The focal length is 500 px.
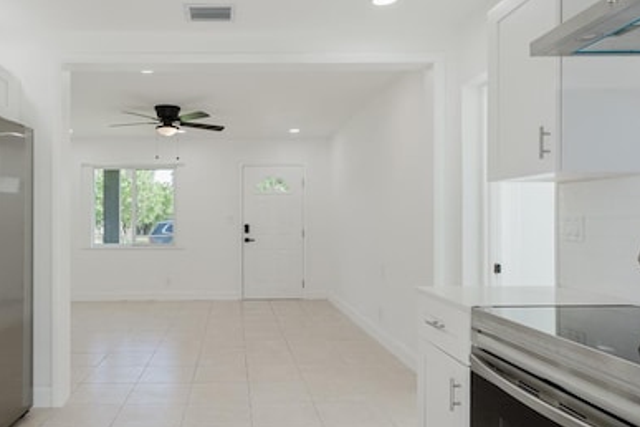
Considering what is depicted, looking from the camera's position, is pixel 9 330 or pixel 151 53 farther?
pixel 151 53

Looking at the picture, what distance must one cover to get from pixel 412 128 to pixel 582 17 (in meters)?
2.80

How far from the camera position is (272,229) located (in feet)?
25.4

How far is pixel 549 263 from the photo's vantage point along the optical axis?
350 centimetres

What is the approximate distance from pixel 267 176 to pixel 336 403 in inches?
187

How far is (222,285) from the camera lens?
298 inches

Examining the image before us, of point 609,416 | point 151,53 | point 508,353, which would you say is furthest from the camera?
point 151,53

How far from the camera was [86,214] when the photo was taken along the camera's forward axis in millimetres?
7219

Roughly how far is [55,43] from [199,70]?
0.98 meters

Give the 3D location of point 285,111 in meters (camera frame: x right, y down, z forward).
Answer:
(-0.43, -1.20, 5.83)

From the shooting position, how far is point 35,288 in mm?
3099

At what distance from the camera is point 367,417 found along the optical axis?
3231 mm

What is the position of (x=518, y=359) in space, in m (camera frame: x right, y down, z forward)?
(0.57, 0.43, 1.56)

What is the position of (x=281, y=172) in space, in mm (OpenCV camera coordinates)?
(-630, -640, 7756)

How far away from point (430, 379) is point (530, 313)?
2.15ft

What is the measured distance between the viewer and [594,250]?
2220 mm

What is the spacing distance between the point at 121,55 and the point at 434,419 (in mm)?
2893

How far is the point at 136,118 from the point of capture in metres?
6.04

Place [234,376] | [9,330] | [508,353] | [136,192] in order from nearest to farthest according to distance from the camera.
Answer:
[508,353], [9,330], [234,376], [136,192]

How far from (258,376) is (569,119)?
9.78ft

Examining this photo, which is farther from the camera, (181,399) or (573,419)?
(181,399)

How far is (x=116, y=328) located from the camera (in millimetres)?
5529

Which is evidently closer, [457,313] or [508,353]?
[508,353]
